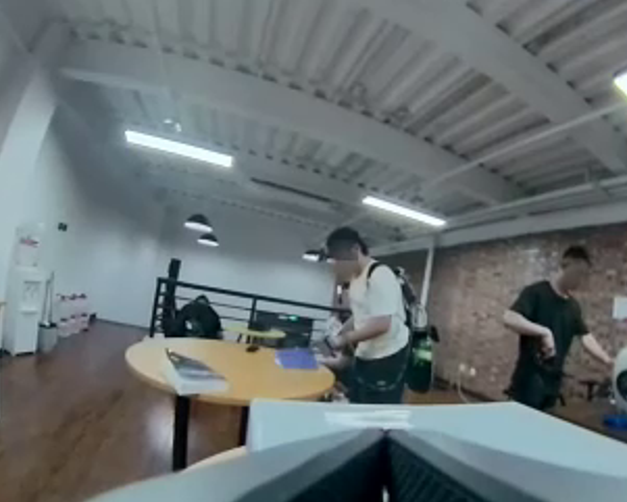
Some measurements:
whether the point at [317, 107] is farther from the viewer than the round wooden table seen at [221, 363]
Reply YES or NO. YES
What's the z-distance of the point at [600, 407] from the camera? 1.10 m
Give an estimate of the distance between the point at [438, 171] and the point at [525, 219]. 1.56 m
